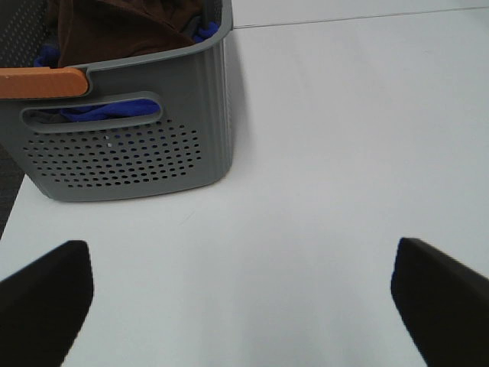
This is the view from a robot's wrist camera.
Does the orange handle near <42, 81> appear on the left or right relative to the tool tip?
left
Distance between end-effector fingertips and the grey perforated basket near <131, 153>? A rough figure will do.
roughly 0.29 m
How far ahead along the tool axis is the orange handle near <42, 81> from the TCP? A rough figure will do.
roughly 0.20 m
